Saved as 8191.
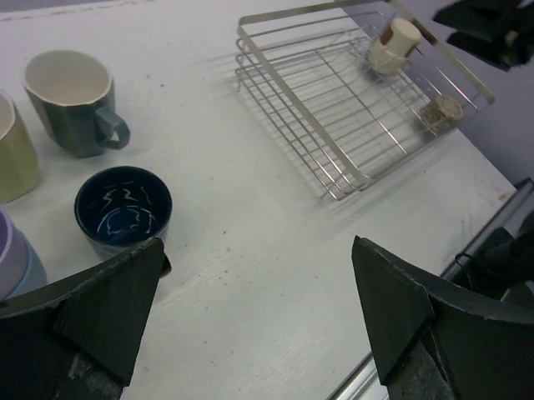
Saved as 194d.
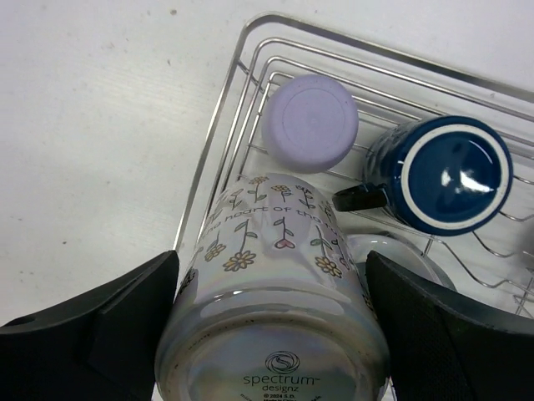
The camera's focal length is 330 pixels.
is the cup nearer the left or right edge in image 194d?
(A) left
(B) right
B
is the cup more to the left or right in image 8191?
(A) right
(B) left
B
